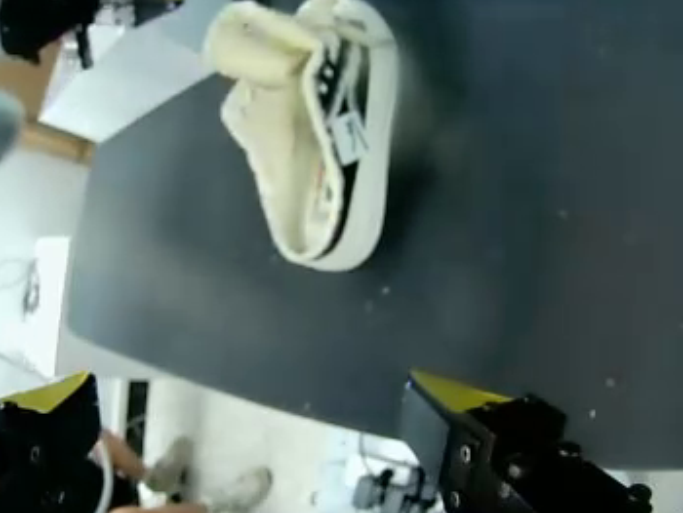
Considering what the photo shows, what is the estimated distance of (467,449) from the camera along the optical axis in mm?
76

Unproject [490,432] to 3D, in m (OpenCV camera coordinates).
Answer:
(0.031, 0.034, 0.073)

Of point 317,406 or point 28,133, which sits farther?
point 28,133

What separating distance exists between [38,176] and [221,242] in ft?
4.24

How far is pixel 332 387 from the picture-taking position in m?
0.32

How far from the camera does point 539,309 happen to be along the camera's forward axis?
0.815 feet

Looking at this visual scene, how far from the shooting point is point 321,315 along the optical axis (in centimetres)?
34.2

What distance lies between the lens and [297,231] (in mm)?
322

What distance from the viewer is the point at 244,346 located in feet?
1.26

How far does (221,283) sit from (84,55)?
0.26m

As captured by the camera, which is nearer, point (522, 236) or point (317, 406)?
point (522, 236)

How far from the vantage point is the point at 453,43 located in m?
0.31

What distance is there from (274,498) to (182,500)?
0.54 m

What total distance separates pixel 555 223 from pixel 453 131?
0.10 meters

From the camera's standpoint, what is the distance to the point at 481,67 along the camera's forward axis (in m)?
0.29

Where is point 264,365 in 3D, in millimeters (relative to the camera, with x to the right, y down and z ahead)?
(-68, 100, 366)

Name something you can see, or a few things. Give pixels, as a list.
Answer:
- shoe (301, 125)

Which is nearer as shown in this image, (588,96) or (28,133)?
(588,96)
